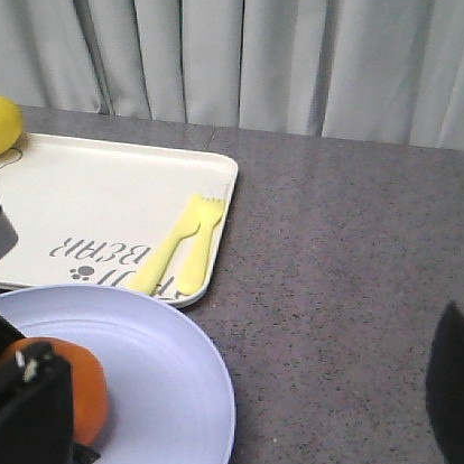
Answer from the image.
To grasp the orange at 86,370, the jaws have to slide left.
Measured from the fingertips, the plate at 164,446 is 0.242 metres away.
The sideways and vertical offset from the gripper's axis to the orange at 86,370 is 0.088 metres to the left and 0.116 metres down.
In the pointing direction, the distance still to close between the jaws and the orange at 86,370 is 0.167 metres.
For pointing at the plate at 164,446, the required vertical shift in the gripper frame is down.
